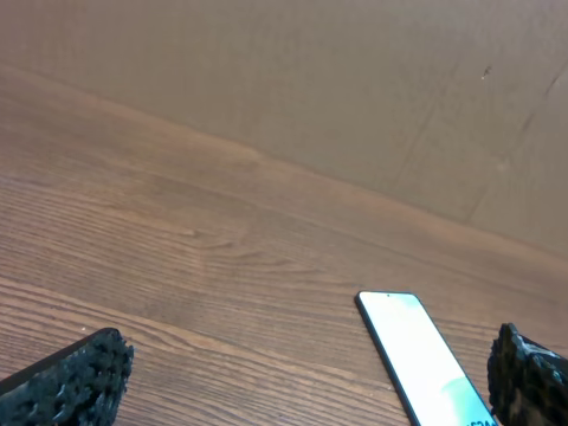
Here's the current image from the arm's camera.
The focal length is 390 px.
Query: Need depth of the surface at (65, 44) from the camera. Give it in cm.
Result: 58.9 cm
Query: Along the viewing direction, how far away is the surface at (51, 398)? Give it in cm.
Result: 7.2 cm
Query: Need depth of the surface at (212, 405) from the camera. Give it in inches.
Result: 10.0 in
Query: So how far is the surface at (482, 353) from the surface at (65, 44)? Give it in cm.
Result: 68.6 cm
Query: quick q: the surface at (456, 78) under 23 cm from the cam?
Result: no
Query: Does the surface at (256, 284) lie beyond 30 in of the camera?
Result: no
